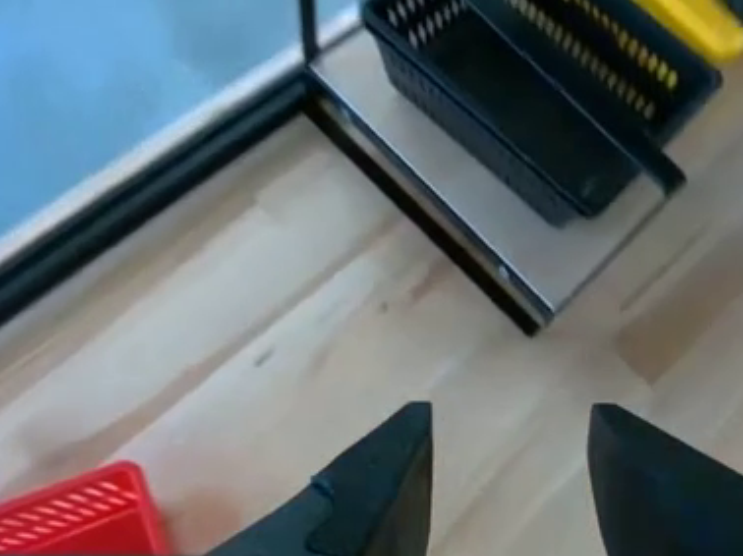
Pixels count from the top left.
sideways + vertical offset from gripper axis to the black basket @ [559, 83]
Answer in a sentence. In the end effector's frame, pointing the fingers straight at the black basket @ [559, 83] calls for a shift of 0.022 m to the right and 0.059 m up.
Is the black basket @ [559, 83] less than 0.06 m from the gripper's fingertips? Nope.
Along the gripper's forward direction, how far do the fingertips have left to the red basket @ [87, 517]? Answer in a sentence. The approach depth from the fingertips to the red basket @ [87, 517] is about 0.160 m.
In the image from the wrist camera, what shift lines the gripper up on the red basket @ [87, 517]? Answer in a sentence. For the TCP to aim directly at the red basket @ [87, 517], the required in-plane correction is 0.194 m to the left and 0.138 m down.
